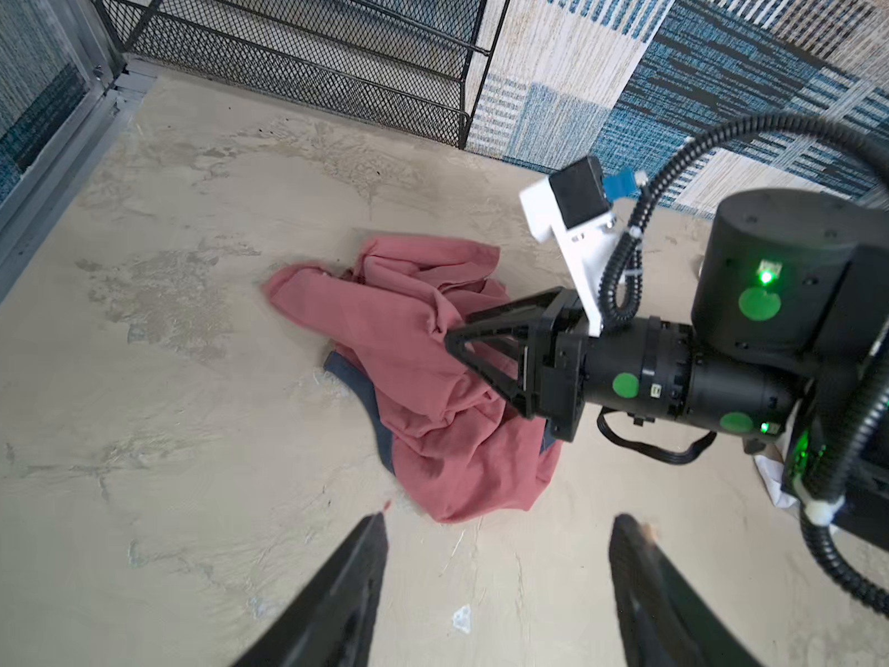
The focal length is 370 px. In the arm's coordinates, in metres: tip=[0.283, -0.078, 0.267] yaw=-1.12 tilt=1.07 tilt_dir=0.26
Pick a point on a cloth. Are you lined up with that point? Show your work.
Cloth: at (471, 464)
Spot straight below the gripper: (388, 568)
Error right in the image ≈ 0.058 m
Error up in the image ≈ 0.072 m
Image right, in the arm's axes = (cos(yaw), sin(yaw)) = (cos(-1.12), sin(-1.12)) = (0.436, -0.900)
Image up, in the arm's axes = (-sin(yaw), cos(yaw)) = (0.900, 0.436)
Move = error right × image right + error up × image up = 0.058 × (0.436, -0.900) + 0.072 × (0.900, 0.436) = (0.090, -0.021) m
Target = tip + move = (0.283, -0.078) + (0.090, -0.021) = (0.373, -0.099) m
Distance to move = √(0.090² + (-0.021)²) = 0.092 m
Lined up (within 0.02 m)? 0.092 ≥ 0.02, so no
